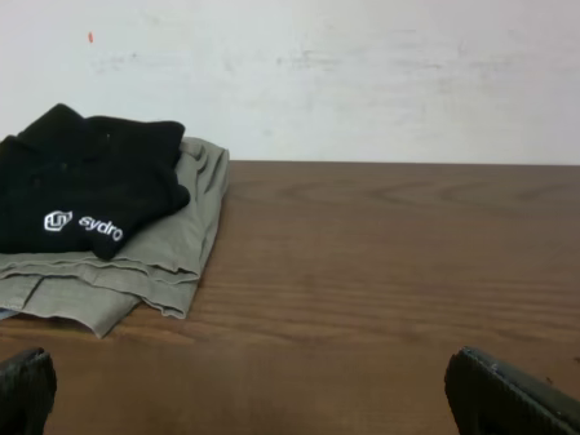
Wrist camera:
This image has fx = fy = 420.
**Question:** Please tell me whether the point at x=190, y=385 or the point at x=114, y=156 is farther from the camera.
**Answer:** the point at x=114, y=156

**Question:** The point at x=195, y=378 and the point at x=459, y=390: which of them is farther from the lens?
**Answer:** the point at x=195, y=378

**Question:** what depth is the point at x=131, y=294 at
**Answer:** 0.325 meters

**Question:** which is nearer, the point at x=464, y=325 or the point at x=531, y=75
**Answer:** the point at x=464, y=325

**Question:** Give me the direct distance from the point at x=114, y=156 to the point at x=531, y=75.
**Answer:** 0.547 meters

